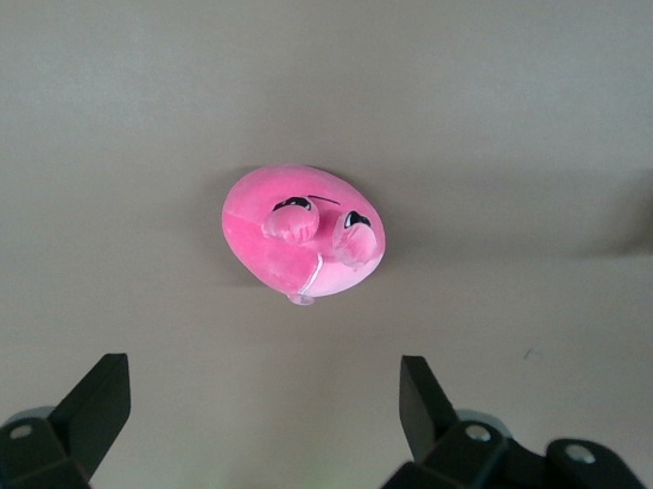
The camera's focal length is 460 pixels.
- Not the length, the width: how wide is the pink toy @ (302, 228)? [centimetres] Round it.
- Just about 17 centimetres.
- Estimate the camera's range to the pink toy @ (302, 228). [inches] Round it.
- Roughly 17 inches.
